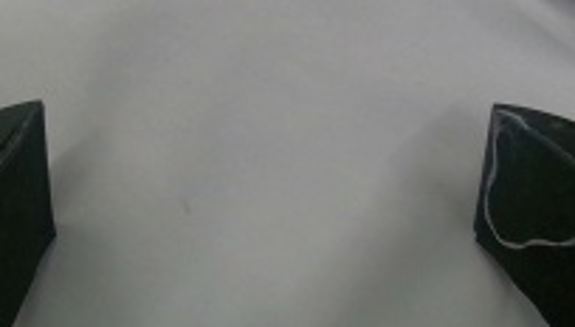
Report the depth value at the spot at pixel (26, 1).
Around 11.4 cm.
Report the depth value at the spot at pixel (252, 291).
Around 10.0 cm.
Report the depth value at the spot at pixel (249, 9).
Around 11.7 cm.
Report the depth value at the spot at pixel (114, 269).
Around 9.9 cm.
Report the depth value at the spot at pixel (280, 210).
Around 10.4 cm.
